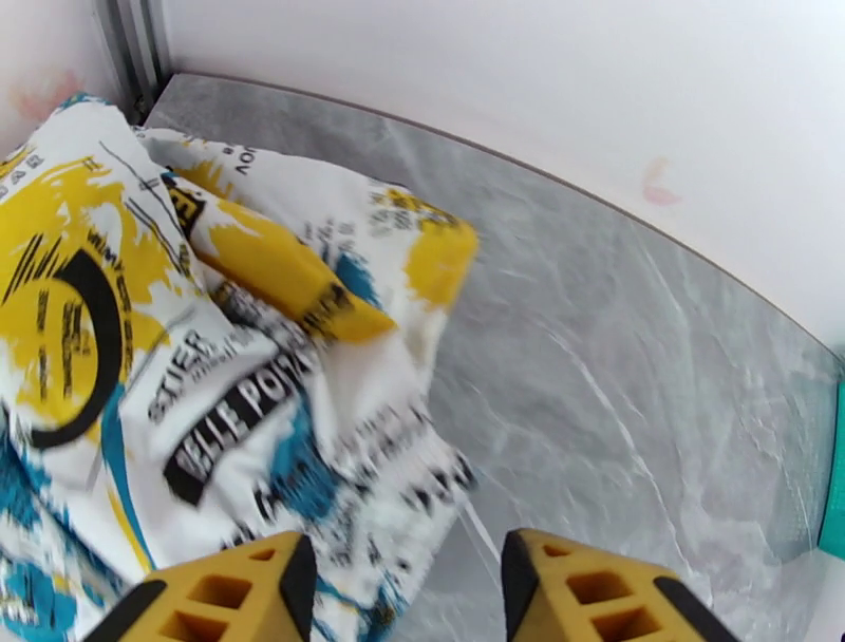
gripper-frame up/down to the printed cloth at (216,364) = Up by 0.5 centimetres
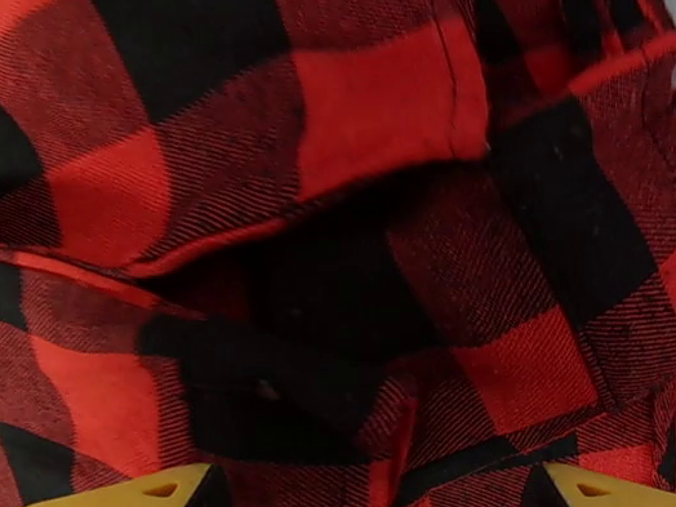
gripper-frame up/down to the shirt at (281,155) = Up by 4.9 centimetres
